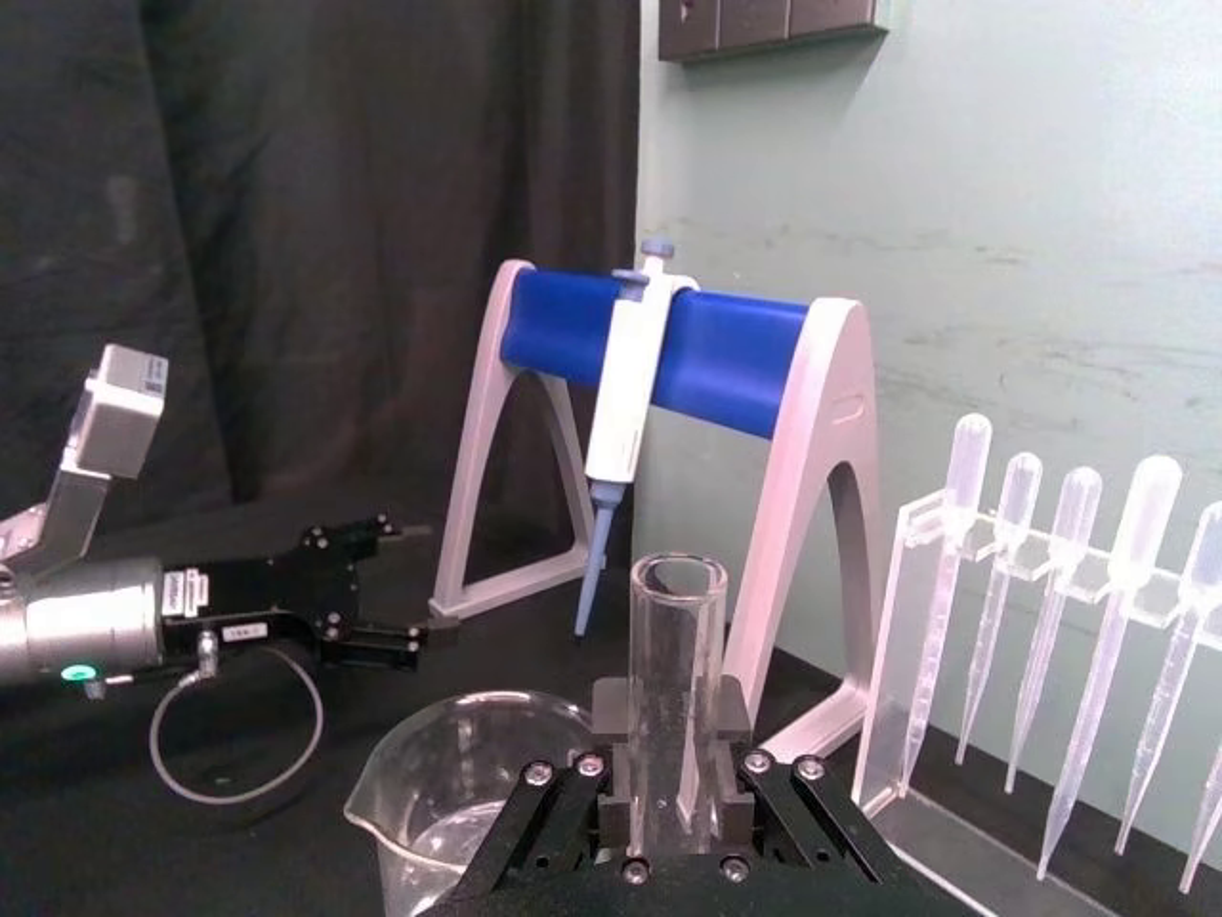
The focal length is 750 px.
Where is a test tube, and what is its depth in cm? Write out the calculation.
Location: (676, 629)
Edges: (630, 705), (717, 707)
Span in pixels = sqrt((717 - 630)^2 + (707 - 705)^2) = 87 px
Physical span: about 1.6 cm
Distance = focal length * physical span / span in pixels = 750 * 1.6 / 87 = 13.8 cm
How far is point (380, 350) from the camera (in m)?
0.86
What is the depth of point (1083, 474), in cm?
29.4
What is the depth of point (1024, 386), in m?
0.68
